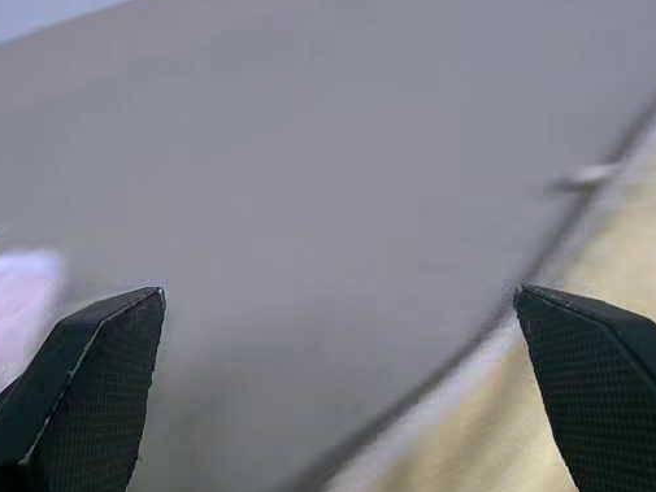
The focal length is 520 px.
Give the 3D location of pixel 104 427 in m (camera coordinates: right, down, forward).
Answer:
(-0.032, 0.026, 0.071)

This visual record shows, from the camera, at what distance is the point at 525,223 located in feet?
0.80

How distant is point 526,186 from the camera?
0.26 metres

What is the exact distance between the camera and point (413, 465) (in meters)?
0.15

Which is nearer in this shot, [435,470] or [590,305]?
[590,305]

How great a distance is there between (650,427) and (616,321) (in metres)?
0.02

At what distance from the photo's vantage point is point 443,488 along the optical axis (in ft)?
0.49

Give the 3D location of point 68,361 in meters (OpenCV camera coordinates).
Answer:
(-0.035, 0.016, 0.066)

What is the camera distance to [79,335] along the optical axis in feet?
0.23

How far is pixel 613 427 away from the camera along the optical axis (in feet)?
0.25

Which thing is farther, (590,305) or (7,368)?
(7,368)

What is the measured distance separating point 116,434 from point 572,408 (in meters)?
0.07

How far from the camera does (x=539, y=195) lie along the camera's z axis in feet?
0.84

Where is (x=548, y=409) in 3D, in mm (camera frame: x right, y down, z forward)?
(40, 30, 95)

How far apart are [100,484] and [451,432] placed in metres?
0.12

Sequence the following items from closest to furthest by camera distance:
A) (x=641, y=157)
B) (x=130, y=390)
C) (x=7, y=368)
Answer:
(x=130, y=390)
(x=7, y=368)
(x=641, y=157)

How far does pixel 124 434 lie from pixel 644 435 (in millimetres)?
75

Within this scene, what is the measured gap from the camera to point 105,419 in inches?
2.83

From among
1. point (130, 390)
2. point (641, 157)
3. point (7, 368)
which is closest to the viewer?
point (130, 390)

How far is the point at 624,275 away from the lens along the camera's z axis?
204 mm

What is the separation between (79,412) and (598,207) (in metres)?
0.23
